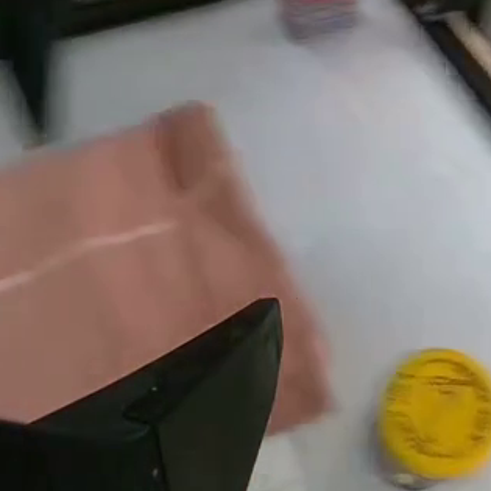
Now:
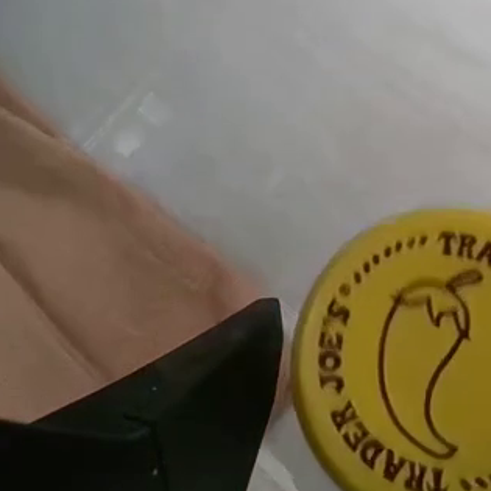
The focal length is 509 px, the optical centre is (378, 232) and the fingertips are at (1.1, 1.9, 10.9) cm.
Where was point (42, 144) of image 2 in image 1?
[244, 208]
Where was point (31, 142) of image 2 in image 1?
[239, 204]
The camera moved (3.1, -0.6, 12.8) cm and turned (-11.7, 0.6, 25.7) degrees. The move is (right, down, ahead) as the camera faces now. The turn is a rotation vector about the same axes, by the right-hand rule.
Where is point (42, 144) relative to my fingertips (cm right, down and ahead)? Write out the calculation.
In image 1: (244, 208)
Lens distortion: small
Without the rotation = (244, 208) rotated by (11.7, -0.6, -25.7) degrees = (216, 169)
Parallax in x = 216 − 42 = 174 px
Pixels from centre = 216 − 378 = -162 px
Depth = (focal length × move right − pixels from centre × move ahead) ÷ parallax = (509 × 3.1 − (-162) × 12.8) ÷ 174 = (1577.9 − (-2073.6)) ÷ 174 = 3651.5 ÷ 174 = 21.0 cm
Right of the camera ≈ -14.0 cm
Down from the camera ≈ -3.7 cm
From the fingertips = (right, down, depth) − fingertips = (-14.0, -3.7, 21.0) − (1.1, 1.9, 10.9) = (-15.1, -5.6, 10.1) cm
Is that point where the fingertips would close? no
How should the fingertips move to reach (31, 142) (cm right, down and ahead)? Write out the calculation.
In image 1: (239, 204)
Lens distortion: small
Without the rotation = (239, 204) rotated by (11.7, -0.6, -25.7) degrees = (209, 167)
Parallax in x = 209 − 31 = 178 px
Pixels from centre = 209 − 378 = -169 px
Depth = (focal length × move right − pixels from centre × move ahead) ÷ parallax = (509 × 3.1 − (-169) × 12.8) ÷ 178 = (1577.9 − (-2163.2)) ÷ 178 = 3741.1 ÷ 178 = 21.0 cm
Right of the camera ≈ -14.5 cm
Down from the camera ≈ -3.8 cm
From the fingertips = (right, down, depth) − fingertips = (-14.5, -3.8, 21.0) − (1.1, 1.9, 10.9) = (-15.6, -5.7, 10.1) cm
Is that point where the fingertips would close? no
